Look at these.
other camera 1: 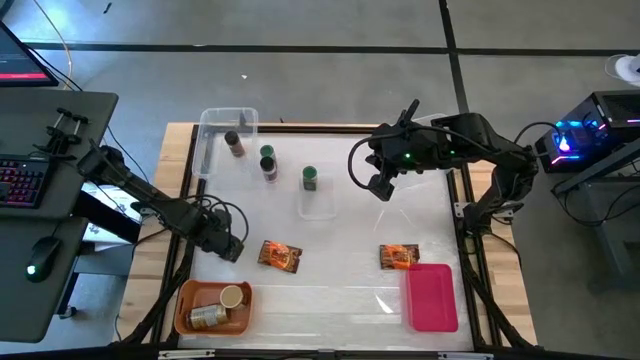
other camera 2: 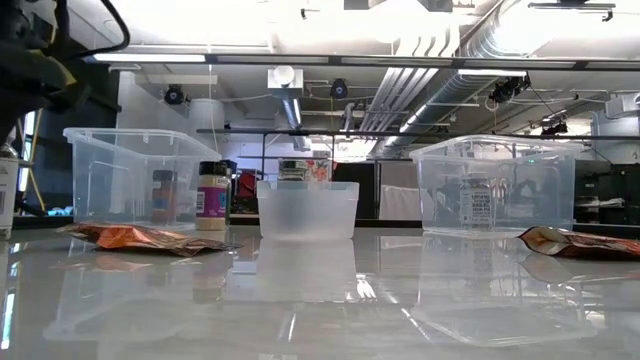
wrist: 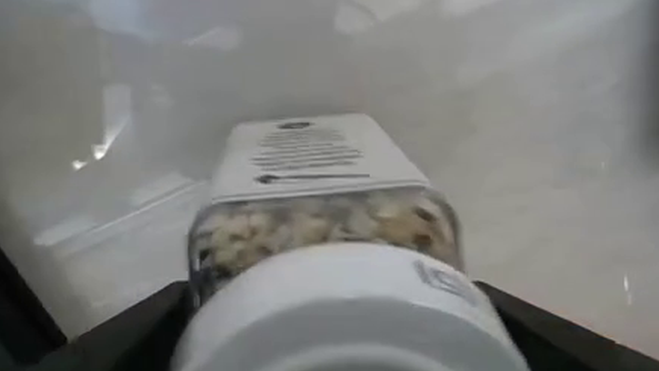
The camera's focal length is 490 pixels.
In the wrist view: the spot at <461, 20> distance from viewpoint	152 mm
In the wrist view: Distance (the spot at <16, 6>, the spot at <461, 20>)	129 mm
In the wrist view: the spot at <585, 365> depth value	69 mm
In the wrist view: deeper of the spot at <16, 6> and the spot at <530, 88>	The spot at <530, 88>
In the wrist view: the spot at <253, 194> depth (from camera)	82 mm
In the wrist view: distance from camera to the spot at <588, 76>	161 mm
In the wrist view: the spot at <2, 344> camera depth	146 mm
